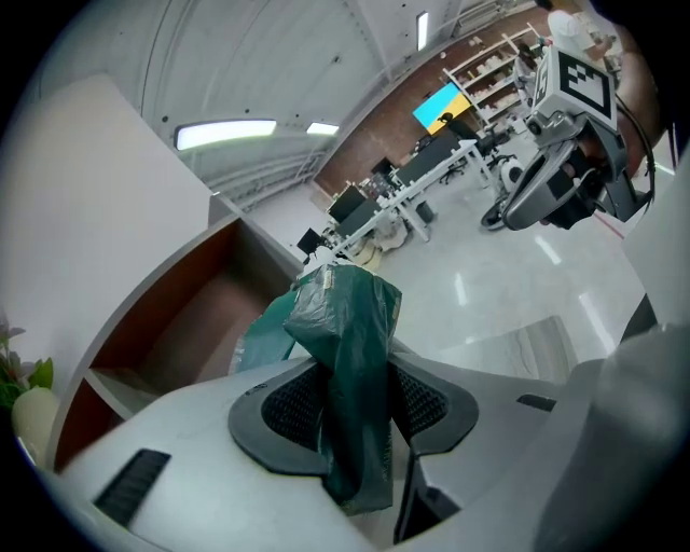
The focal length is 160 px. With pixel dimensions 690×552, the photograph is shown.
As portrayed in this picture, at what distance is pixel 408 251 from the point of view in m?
2.497

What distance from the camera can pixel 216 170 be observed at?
1.699 m

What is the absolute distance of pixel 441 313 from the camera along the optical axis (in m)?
1.341

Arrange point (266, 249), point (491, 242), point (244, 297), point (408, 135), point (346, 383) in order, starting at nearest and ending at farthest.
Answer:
point (346, 383) → point (266, 249) → point (244, 297) → point (491, 242) → point (408, 135)

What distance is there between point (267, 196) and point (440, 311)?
4.383 metres

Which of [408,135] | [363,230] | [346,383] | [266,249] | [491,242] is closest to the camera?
[346,383]

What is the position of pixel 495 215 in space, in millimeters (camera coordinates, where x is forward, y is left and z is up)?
(1320, -1553, 637)

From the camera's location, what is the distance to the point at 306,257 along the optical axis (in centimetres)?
373.1

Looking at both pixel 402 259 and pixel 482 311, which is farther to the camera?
pixel 402 259

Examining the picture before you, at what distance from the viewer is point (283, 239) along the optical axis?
3555mm

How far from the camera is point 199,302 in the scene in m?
0.218

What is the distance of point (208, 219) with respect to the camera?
0.202 m

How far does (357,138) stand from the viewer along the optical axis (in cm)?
371.2

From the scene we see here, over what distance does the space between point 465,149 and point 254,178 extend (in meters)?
3.407

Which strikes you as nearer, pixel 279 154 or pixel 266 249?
pixel 266 249

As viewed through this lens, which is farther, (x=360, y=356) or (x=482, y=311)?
(x=482, y=311)

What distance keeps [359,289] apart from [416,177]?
2.275 meters

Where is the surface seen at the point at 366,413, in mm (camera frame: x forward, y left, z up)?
(84, -11, -87)

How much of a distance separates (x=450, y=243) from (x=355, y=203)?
1.430 metres

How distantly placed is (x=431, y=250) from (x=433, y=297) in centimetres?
80.5

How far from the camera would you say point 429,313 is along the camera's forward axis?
1.445 m

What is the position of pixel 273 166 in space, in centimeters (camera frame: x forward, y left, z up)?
(291.3, 160.8, 232.0)

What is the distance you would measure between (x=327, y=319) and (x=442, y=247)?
2.229 metres
